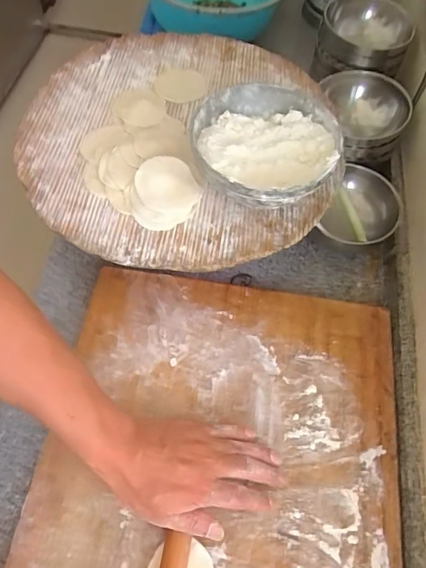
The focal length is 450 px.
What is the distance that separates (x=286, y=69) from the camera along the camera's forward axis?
0.665 m

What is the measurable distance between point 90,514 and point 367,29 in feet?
2.552

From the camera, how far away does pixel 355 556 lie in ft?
1.534

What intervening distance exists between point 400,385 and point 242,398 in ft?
0.626

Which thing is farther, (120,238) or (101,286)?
(101,286)

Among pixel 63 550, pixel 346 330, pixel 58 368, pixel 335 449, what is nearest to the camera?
pixel 58 368

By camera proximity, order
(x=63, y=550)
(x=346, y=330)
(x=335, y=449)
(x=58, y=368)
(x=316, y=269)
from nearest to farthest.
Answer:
(x=58, y=368)
(x=63, y=550)
(x=335, y=449)
(x=346, y=330)
(x=316, y=269)

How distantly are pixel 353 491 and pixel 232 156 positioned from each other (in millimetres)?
393

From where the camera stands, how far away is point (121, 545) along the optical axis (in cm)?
46.5

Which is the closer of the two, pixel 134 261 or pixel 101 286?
pixel 134 261

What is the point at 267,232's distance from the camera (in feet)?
1.745

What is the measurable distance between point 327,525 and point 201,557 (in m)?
0.135

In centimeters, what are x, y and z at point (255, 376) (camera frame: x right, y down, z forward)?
(5.2, 11.2, 54.9)

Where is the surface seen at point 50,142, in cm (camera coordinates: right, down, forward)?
(-21.3, -18.6, 58.9)

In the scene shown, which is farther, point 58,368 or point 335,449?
point 335,449

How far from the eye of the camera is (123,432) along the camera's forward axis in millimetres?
440

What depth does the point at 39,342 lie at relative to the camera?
39.9 cm

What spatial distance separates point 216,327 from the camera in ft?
1.893

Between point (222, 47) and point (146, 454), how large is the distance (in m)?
0.586

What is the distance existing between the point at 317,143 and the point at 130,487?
414 mm

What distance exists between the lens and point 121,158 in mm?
548

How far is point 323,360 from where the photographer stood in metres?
0.561

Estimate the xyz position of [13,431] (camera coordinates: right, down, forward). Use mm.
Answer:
(-230, 170, 533)
